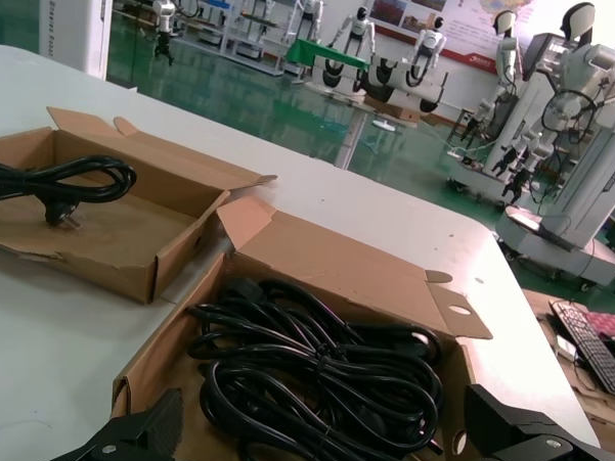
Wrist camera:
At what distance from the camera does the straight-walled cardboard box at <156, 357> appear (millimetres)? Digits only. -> 277
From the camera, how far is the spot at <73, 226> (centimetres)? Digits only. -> 42.3
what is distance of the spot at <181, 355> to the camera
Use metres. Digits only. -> 0.322
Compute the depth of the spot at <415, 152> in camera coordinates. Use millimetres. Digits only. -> 4083
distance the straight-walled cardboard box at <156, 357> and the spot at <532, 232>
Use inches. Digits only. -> 89.5
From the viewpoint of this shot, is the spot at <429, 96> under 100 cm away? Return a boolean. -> False
